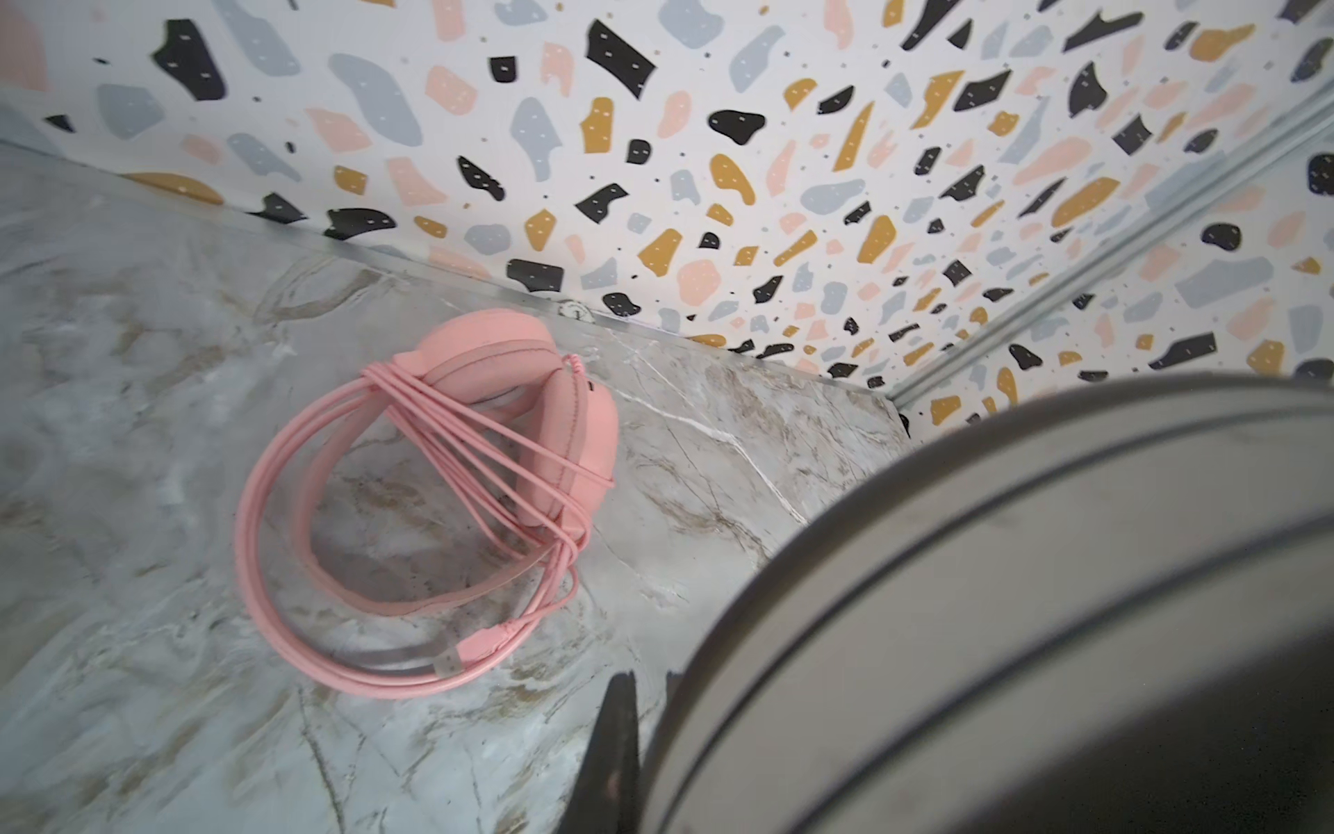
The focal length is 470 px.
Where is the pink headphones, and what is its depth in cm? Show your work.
Location: (483, 372)
Edges: (327, 394), (536, 624)
Size in the image = sqrt((536 - 327)^2 + (624 - 394)^2) = 311 px
Physical size: about 16.9 cm
Depth = focal length * physical size / size in the image = 470 * 16.9 / 311 = 25.5 cm
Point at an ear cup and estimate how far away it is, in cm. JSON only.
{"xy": [577, 427], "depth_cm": 28.5}
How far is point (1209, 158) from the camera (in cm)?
52.8
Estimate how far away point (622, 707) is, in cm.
8.1
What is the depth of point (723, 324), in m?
0.59
